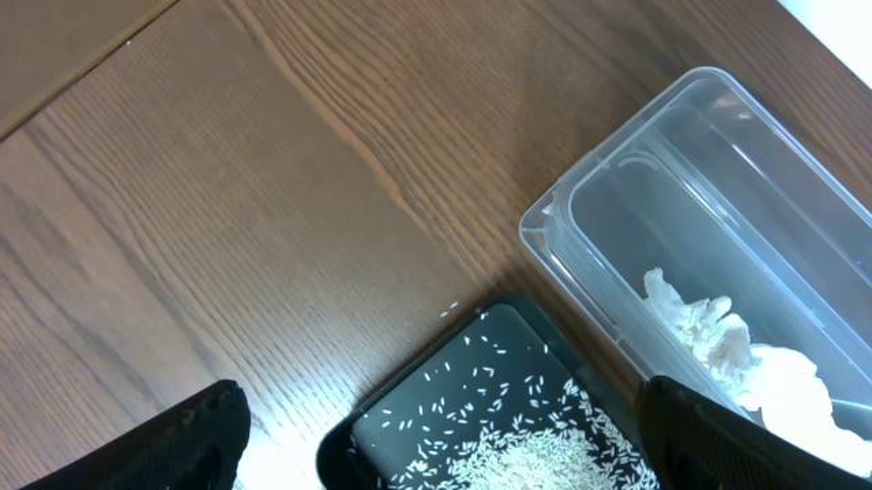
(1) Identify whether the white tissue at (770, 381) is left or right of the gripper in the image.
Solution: right
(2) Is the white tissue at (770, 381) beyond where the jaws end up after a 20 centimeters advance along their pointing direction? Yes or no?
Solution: no
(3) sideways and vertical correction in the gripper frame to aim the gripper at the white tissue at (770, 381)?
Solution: right by 22.6 centimeters, then down by 14.2 centimeters
